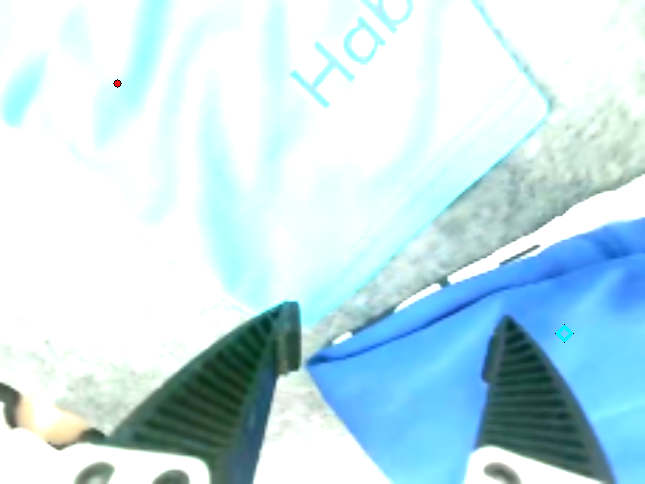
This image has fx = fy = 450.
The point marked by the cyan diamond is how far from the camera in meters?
0.183
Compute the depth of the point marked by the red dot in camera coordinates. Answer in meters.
0.177
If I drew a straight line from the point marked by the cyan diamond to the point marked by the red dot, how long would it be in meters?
0.202
